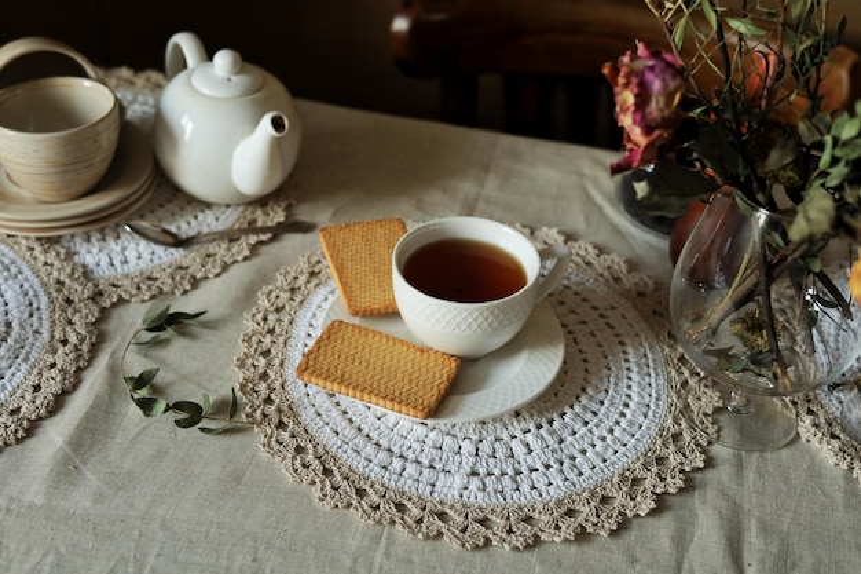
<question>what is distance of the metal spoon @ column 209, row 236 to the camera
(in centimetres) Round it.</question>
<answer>Roughly 93cm from the viewpoint.</answer>
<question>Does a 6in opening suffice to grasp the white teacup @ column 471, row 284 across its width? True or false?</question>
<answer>True</answer>
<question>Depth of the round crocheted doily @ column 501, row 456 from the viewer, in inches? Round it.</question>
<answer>Its depth is about 31in.</answer>
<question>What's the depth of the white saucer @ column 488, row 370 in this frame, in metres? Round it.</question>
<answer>That's 0.81m.</answer>
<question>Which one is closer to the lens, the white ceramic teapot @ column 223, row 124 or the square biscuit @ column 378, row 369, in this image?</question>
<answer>The square biscuit is nearer.</answer>
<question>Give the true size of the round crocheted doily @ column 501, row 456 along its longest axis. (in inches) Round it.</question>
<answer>close to 11in</answer>
